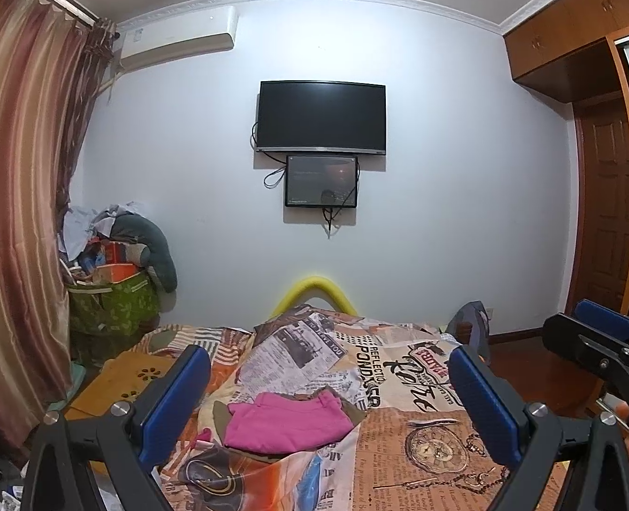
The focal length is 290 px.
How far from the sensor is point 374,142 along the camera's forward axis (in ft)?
5.064

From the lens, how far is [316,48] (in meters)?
1.497

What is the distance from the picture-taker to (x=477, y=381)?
9.8cm

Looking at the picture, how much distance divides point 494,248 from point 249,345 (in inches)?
67.88

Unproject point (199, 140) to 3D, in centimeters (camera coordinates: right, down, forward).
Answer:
(-71.5, -71.3, 159.0)

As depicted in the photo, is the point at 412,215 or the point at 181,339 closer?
the point at 181,339

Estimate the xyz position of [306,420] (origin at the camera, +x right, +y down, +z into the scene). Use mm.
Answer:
(-21, 346, 536)

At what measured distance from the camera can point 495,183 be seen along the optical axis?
1666mm

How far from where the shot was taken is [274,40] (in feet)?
4.856

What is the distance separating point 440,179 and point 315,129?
0.830 metres

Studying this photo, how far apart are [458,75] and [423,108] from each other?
0.431 m

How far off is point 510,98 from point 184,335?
8.385 feet

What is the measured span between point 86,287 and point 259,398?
1298 mm

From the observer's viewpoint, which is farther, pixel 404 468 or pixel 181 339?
pixel 181 339

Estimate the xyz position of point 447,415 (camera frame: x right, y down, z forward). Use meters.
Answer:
(0.288, 0.349, 0.511)

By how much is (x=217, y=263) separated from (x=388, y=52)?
5.759ft

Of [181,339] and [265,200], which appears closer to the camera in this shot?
[181,339]

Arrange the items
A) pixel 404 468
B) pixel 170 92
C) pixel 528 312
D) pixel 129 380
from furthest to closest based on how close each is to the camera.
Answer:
pixel 528 312 > pixel 170 92 > pixel 129 380 > pixel 404 468

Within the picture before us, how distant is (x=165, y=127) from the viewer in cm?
156.8

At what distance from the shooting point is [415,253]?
5.668 ft

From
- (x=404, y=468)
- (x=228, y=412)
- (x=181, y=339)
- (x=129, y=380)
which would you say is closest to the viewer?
(x=404, y=468)

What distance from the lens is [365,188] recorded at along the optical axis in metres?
1.657

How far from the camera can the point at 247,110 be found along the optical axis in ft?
5.137
